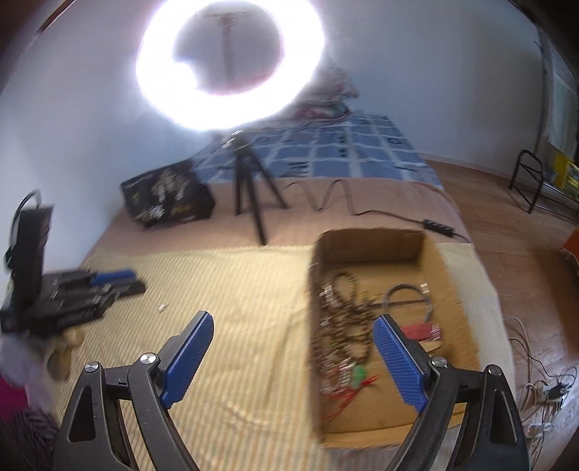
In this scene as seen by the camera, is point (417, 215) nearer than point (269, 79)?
No

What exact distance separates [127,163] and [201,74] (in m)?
0.579

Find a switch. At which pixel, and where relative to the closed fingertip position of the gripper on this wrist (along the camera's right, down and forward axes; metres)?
(438, 226), offset (0.287, -0.085, 0.236)

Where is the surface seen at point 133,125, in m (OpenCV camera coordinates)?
(-0.588, -0.471, 0.574)

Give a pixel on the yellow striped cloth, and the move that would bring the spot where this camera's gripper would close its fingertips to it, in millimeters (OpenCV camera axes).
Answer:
[235, 290], offset (-86, 23, 205)

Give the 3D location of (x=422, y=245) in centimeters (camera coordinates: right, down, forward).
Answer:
(19.7, -1.0, 29.4)

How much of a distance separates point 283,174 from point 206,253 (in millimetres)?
355

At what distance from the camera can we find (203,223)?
482 millimetres

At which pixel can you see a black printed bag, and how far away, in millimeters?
[168, 196], 446 millimeters

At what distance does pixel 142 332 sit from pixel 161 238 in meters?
0.247

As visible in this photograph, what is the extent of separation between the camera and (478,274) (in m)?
0.283

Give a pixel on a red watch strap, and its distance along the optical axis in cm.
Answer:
(420,330), 19.2 cm

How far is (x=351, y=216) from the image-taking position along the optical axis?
433 millimetres

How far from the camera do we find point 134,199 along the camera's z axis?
0.448 meters

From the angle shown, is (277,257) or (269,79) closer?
(269,79)

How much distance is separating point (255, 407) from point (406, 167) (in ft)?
2.356

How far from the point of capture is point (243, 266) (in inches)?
14.46

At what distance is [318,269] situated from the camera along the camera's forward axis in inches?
12.12

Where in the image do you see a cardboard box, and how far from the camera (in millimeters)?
(366, 243), 312 millimeters

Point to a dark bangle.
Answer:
(409, 301)

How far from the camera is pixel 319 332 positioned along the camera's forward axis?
0.244 meters

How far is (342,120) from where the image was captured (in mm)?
948

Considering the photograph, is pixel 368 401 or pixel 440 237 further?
pixel 440 237
